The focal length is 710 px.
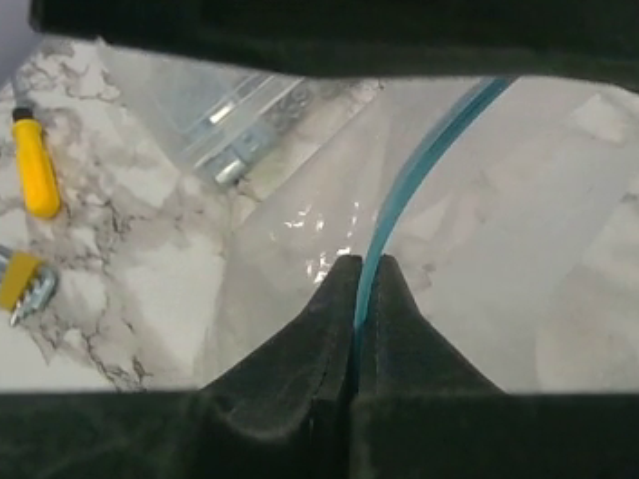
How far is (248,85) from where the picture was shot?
1.272 feet

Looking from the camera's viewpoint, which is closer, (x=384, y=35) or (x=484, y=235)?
(x=384, y=35)

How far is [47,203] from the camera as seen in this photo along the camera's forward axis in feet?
1.502

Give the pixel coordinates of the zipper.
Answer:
[411, 178]

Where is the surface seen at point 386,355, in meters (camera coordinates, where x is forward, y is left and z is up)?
(0.092, -0.009, -0.015)

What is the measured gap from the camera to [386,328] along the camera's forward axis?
0.102 meters

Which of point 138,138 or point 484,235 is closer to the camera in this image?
point 484,235

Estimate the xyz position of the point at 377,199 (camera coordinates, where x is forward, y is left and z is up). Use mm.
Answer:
(365, -30, 21)

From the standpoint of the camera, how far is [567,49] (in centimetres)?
8.3

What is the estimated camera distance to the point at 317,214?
37.6 centimetres

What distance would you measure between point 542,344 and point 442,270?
0.058 metres

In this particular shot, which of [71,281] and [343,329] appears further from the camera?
[71,281]

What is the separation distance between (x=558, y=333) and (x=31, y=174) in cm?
34.0

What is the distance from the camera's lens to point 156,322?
15.39 inches

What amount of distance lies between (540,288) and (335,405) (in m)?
0.249

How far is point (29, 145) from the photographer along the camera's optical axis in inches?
19.01

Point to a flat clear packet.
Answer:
(221, 112)

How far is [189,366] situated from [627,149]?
0.239m

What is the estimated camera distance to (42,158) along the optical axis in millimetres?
478
